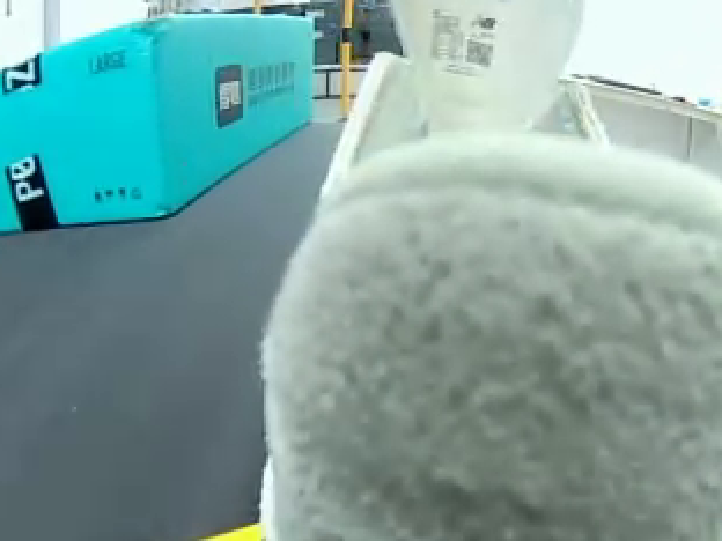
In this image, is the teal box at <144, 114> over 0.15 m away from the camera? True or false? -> True.
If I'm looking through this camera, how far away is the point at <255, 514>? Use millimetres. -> 130 mm.
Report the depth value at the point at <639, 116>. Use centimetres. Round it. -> 277 cm.
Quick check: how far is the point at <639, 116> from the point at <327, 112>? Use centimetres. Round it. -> 204 cm.
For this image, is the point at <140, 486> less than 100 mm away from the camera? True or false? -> False.
